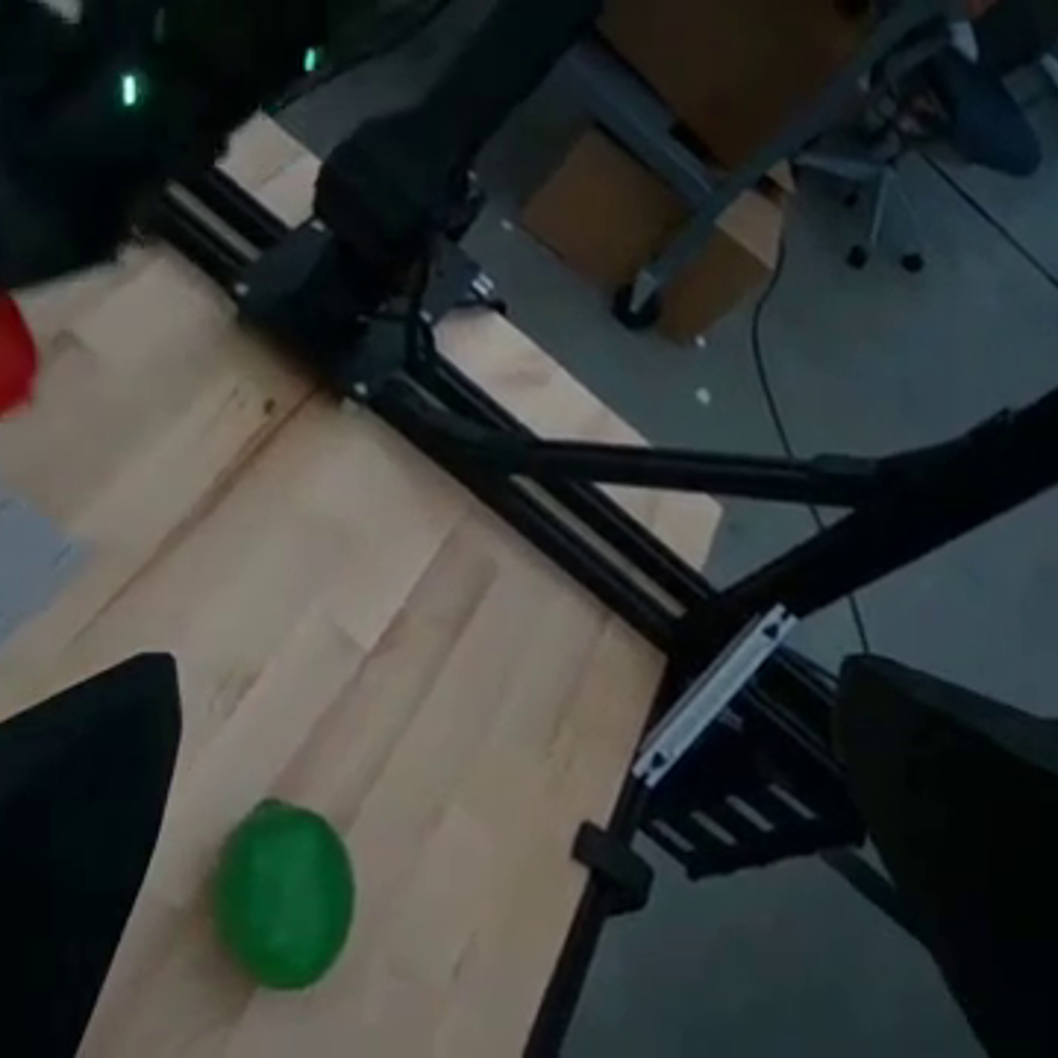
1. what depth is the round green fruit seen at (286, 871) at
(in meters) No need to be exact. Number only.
0.46
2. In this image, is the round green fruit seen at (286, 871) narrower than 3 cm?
No.
